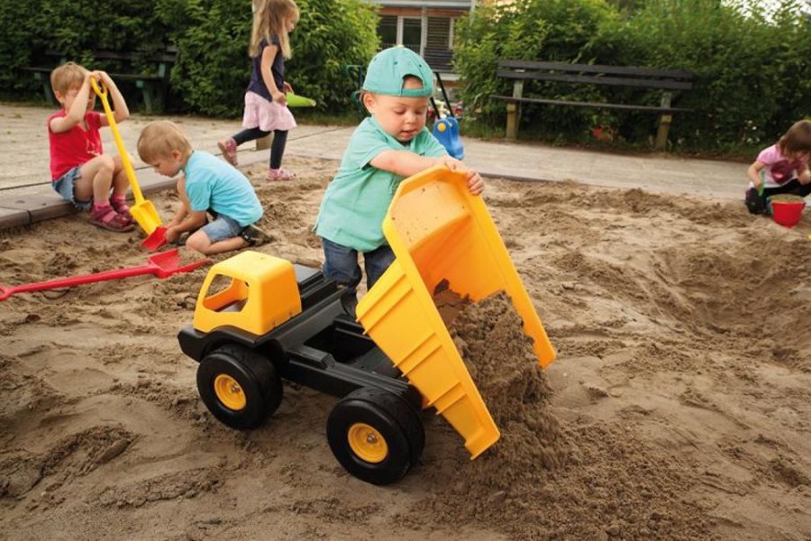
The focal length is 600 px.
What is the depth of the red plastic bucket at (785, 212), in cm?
389.5
